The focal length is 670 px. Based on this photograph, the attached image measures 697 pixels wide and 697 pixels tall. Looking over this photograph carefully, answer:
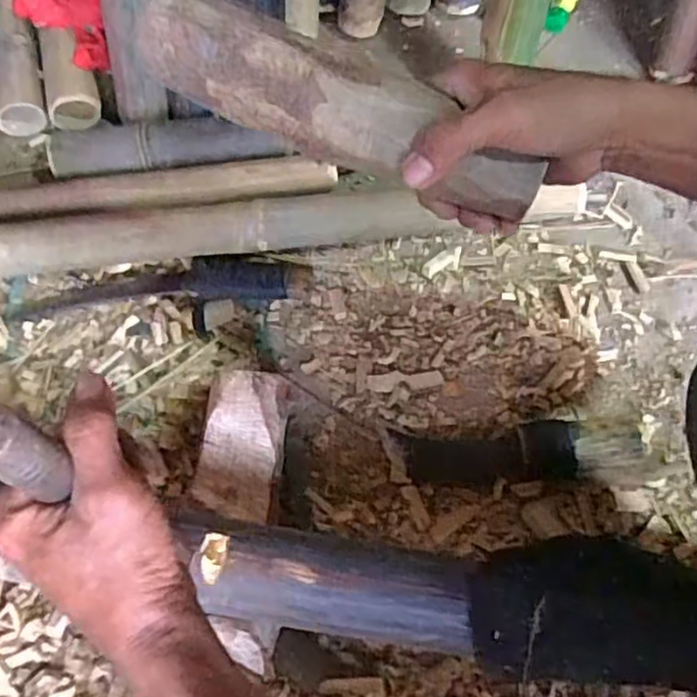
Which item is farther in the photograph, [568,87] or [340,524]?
[340,524]

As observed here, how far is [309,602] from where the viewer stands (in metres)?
0.498

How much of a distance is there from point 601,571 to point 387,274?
13.97 inches

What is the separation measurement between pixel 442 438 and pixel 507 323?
147 mm

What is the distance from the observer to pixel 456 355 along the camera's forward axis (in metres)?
0.689

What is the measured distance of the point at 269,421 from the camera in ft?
1.938

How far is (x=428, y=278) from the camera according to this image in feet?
2.365

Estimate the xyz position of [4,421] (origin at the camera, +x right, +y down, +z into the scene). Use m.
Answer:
(-0.140, 0.027, 0.279)

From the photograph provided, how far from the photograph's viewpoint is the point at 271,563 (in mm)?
500

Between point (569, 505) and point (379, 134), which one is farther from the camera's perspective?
point (569, 505)

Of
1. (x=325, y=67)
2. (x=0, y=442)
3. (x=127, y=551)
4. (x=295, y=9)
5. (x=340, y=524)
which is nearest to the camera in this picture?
(x=0, y=442)

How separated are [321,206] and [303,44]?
314 millimetres

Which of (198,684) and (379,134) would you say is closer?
(198,684)

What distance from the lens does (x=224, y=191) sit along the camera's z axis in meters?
0.696

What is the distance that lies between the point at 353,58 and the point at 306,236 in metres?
0.339

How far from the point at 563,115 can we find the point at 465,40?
0.631 meters

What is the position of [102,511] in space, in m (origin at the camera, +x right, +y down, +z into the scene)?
(-0.110, 0.070, 0.311)

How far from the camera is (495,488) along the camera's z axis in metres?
0.626

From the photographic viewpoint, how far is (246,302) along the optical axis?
0.691m

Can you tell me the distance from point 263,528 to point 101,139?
444 millimetres

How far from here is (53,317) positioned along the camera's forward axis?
2.213 ft

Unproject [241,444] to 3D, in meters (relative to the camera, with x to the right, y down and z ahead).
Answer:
(-0.091, 0.077, 0.588)

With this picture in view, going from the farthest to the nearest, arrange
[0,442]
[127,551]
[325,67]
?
[325,67], [127,551], [0,442]
